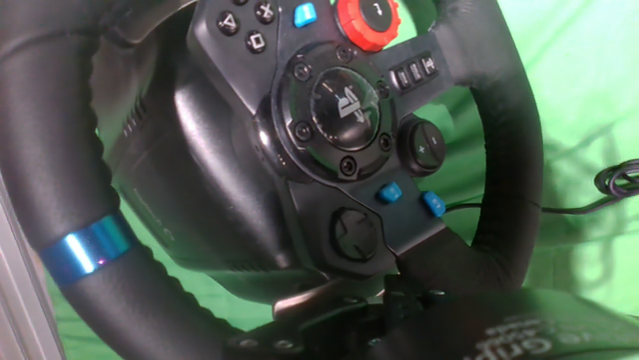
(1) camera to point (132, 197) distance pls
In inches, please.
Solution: 12.9 in
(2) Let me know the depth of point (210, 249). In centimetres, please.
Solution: 29.6 cm
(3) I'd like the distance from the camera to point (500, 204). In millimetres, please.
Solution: 264 mm
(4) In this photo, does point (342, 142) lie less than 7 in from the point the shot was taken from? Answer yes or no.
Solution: No
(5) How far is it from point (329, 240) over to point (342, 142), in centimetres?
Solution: 4.6 cm
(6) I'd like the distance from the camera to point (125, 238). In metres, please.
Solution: 0.142 m
